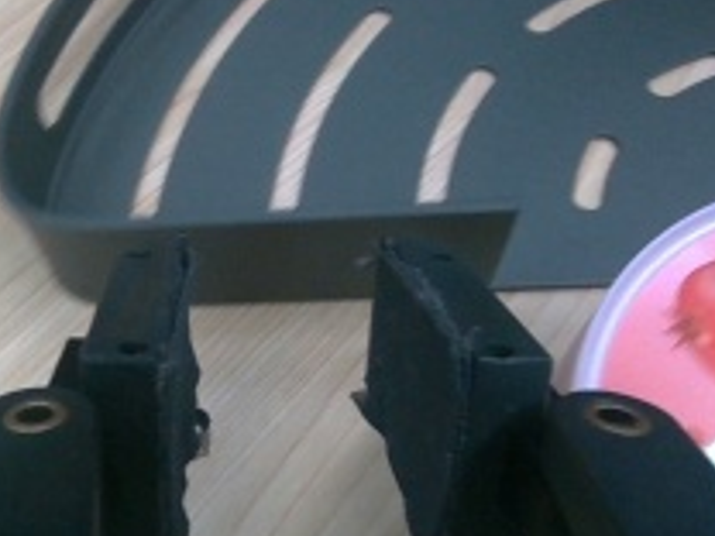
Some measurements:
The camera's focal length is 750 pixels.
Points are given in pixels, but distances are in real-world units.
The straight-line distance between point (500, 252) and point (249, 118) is 9 centimeters.
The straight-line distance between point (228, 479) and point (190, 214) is 8 centimeters.
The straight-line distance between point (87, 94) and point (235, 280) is 9 centimeters.
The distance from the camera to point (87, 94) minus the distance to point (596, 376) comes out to 11 centimeters.
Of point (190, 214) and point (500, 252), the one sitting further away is point (190, 214).
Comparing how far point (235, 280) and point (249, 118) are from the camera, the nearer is point (235, 280).
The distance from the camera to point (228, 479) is 18 centimeters.
